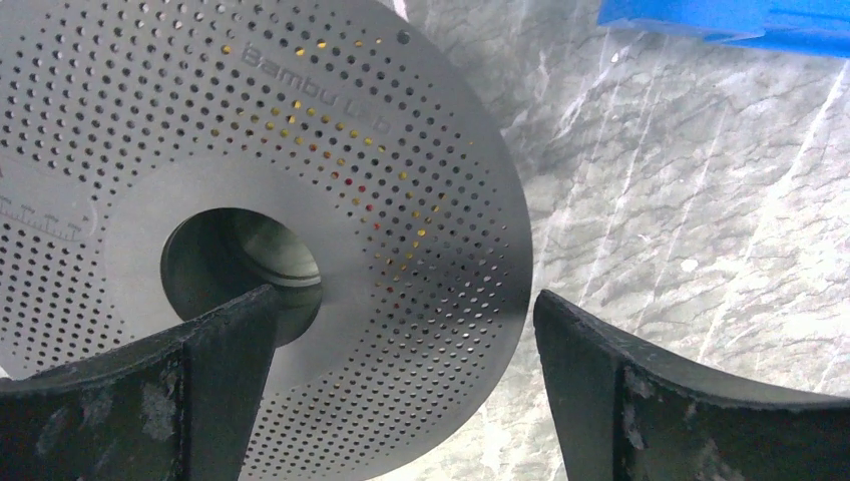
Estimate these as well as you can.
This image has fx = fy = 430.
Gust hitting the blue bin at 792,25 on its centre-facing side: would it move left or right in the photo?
right
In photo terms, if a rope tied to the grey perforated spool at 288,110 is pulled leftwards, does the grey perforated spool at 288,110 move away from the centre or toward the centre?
away from the centre
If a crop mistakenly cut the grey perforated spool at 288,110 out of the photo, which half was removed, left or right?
left
